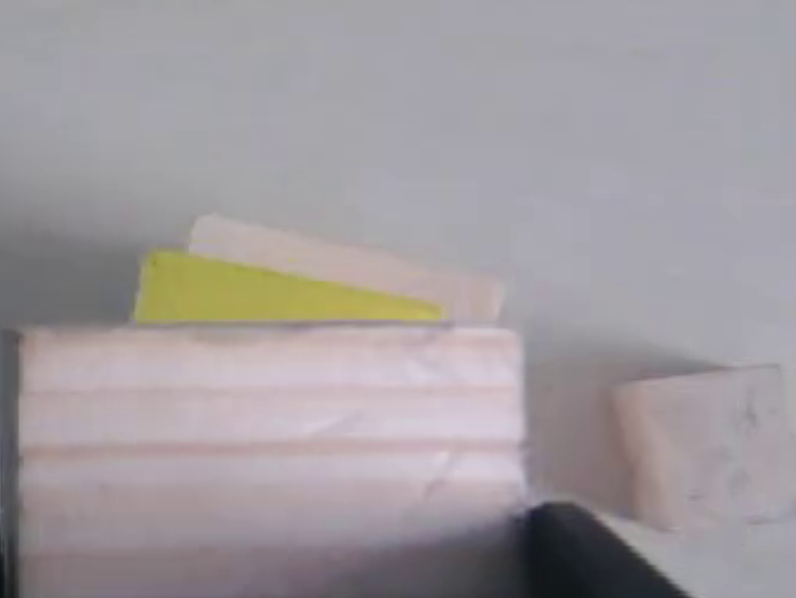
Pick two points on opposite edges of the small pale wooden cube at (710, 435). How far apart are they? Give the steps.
Physical size ≈ 3.8 cm
Edges: (702, 374), (723, 522)
Size in the image = √((723 − 702)² + (522 − 374)²) = 149 px
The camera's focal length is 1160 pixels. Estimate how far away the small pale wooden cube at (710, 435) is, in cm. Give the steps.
Distance from the camera = focal length × physical size ÷ size in the image = 1160 × 3.8 ÷ 149 = 29.6 cm
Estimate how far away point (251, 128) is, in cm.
37.7
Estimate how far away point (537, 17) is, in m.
0.367
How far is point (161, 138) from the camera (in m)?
0.382
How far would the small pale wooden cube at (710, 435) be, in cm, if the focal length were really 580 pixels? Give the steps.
Distance from the camera = focal length × physical size ÷ size in the image = 580 × 3.8 ÷ 149 = 14.8 cm
